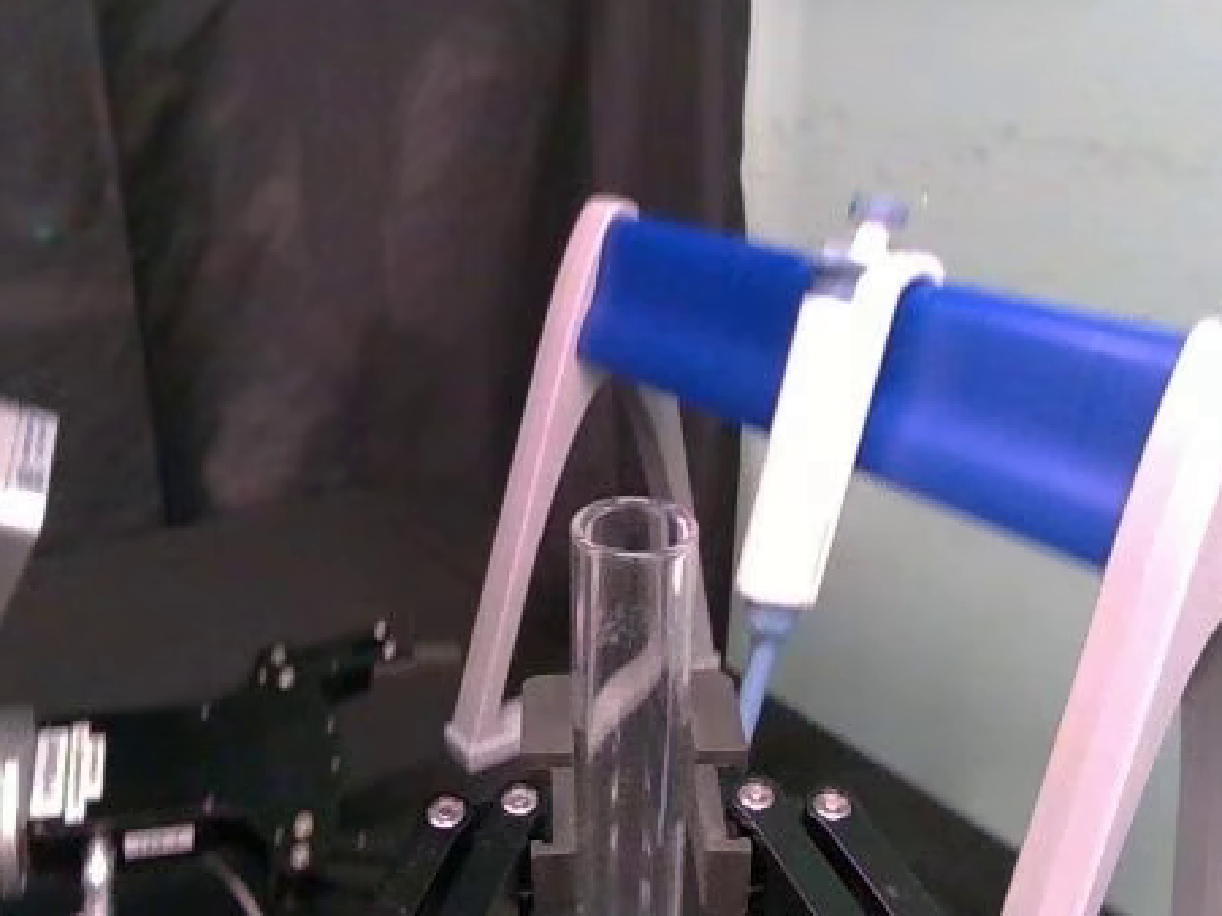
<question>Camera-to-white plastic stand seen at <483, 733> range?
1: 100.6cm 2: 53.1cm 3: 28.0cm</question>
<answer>2</answer>
